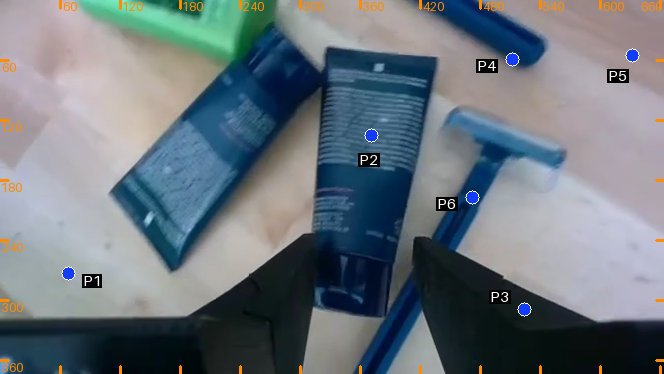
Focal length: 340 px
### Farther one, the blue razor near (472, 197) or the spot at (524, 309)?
The more distant is the blue razor near (472, 197).

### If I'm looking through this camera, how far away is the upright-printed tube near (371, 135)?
Approximately 11 centimetres.

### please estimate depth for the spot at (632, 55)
The depth is 13 centimetres.

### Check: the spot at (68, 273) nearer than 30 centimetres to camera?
Yes

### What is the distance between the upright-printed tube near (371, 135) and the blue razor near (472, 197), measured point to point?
Around 5 centimetres, point to point.

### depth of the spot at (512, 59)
I'd estimate 13 centimetres.

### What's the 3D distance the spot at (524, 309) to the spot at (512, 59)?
About 11 centimetres apart.

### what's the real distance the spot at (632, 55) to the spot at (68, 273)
It comes to 25 centimetres.

